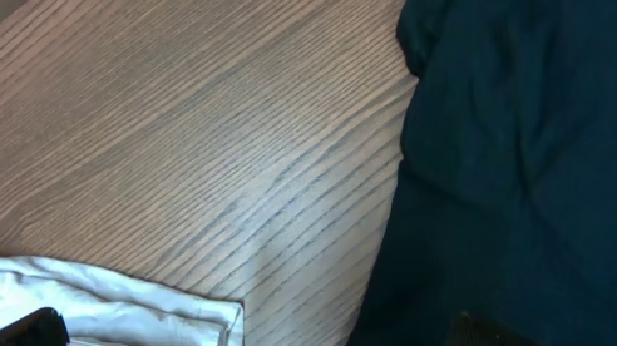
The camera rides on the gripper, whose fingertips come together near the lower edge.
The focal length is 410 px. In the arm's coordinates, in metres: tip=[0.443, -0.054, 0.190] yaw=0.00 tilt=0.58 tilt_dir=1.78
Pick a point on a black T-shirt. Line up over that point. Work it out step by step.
Black T-shirt: pixel (537, 147)
Where the gripper would land: (293, 269)
Offset right in the picture ≈ 0.159 m
Offset up in the picture ≈ 0.082 m
Picture right, in the arm's axes = (cos(yaw), sin(yaw)) = (cos(0.00), sin(0.00)) = (1.000, 0.000)
Picture up, in the arm's axes = (-sin(yaw), cos(yaw)) = (0.000, 1.000)
Move = offset right × picture right + offset up × picture up = 0.159 × (1.000, 0.000) + 0.082 × (0.000, 1.000) = (0.159, 0.082) m
New position = tip + move = (0.443, -0.054) + (0.159, 0.082) = (0.602, 0.028) m
Length of the move = √(0.159² + 0.082²) = 0.179 m
Lined up to begin with (within 0.02 m)? 0.179 ≥ 0.02, so no
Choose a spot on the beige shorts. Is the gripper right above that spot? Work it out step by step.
Beige shorts: pixel (90, 316)
Where the gripper would land: (293, 269)
Offset right in the picture ≈ -0.153 m
Offset up in the picture ≈ -0.038 m
Picture right, in the arm's axes = (cos(yaw), sin(yaw)) = (cos(0.00), sin(0.00)) = (1.000, 0.000)
Picture up, in the arm's axes = (-sin(yaw), cos(yaw)) = (0.000, 1.000)
Move = offset right × picture right + offset up × picture up = -0.153 × (1.000, 0.000) + (-0.038) × (0.000, 1.000) = (-0.153, -0.038) m
New position = tip + move = (0.443, -0.054) + (-0.153, -0.038) = (0.290, -0.092) m
Length of the move = √((-0.153)² + (-0.038)²) = 0.158 m
Lined up (within 0.02 m)? 0.158 ≥ 0.02, so no
